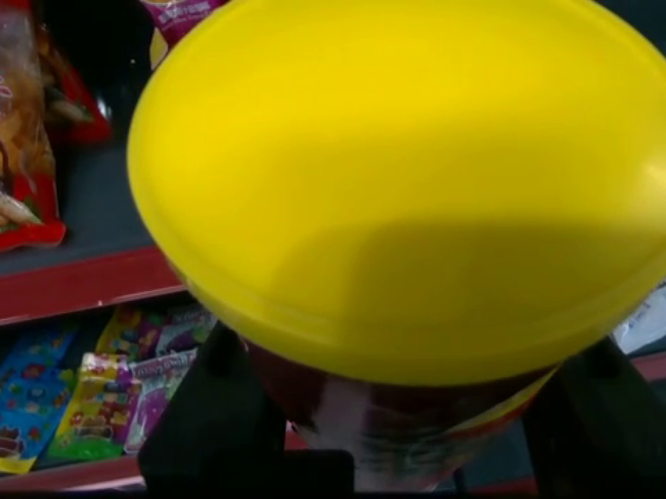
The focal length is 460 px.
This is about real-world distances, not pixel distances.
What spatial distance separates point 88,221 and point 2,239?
0.059 metres

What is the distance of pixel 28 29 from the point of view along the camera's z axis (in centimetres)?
41.1

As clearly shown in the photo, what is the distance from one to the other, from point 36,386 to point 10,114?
53.6 centimetres

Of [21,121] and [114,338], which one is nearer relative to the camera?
[21,121]

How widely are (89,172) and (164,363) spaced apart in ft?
1.252

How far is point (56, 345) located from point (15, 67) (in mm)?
551

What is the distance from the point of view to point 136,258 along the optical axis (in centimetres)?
33.4

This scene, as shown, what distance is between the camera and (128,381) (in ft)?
2.319

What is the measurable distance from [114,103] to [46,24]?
9.7 centimetres

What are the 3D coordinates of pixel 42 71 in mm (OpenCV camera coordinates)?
(-268, -165, 436)

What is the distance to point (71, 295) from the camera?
1.133 feet

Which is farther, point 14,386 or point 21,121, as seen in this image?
point 14,386

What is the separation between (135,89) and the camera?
492 millimetres

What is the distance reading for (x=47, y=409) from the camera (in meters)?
0.714

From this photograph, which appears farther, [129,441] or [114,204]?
[129,441]

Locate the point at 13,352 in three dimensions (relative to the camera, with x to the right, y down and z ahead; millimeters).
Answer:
(-539, 175, 791)

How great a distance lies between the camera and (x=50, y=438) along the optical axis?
2.261 feet

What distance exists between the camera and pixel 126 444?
0.660 m

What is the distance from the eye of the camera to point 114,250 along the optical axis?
0.338m

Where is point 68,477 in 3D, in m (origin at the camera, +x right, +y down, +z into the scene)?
(-0.376, 0.327, 0.661)

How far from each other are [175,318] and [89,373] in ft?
0.499
